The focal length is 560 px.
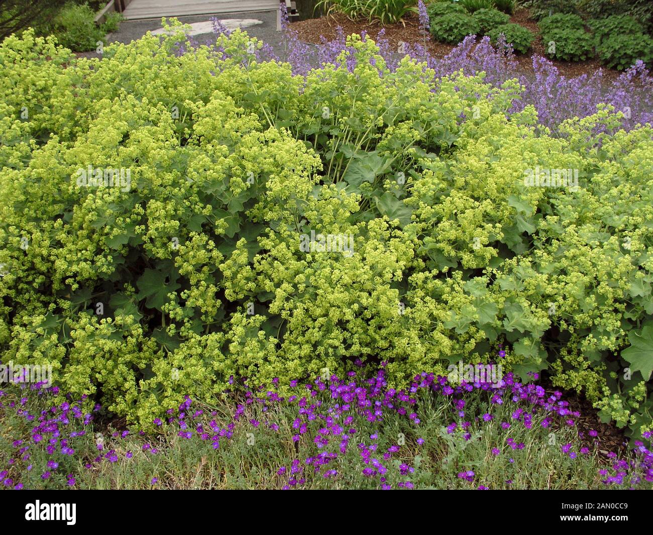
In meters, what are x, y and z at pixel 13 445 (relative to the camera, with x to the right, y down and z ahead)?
(-1.98, 1.12, 3.54)

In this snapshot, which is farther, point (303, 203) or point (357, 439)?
point (303, 203)

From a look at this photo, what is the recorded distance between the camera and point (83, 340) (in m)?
3.75

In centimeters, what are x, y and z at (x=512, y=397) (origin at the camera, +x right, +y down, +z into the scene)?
(128, 90, 385)

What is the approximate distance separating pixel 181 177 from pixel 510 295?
242cm

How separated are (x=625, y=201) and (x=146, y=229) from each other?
3.51 meters

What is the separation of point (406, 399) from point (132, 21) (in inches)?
523

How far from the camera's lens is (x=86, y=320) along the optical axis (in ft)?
12.4

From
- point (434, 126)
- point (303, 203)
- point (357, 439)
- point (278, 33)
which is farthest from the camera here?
point (278, 33)

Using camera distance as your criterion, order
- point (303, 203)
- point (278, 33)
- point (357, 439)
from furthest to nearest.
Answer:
point (278, 33) > point (303, 203) > point (357, 439)

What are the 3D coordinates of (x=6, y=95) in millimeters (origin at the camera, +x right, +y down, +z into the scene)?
(-2809, -1507, 4906)

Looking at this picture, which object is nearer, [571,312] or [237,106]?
[571,312]

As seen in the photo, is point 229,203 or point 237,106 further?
point 237,106

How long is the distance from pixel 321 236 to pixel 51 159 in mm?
1965

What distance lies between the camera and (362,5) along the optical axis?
12812mm

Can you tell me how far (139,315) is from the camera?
4051 mm

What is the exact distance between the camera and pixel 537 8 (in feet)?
42.3

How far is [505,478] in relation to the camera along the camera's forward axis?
3.20 meters

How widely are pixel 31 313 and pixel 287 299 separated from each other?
74.1 inches

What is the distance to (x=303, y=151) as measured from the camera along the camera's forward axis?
4.21 metres

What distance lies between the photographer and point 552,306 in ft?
11.7

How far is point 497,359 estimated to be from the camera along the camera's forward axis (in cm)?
387

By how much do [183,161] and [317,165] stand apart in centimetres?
98
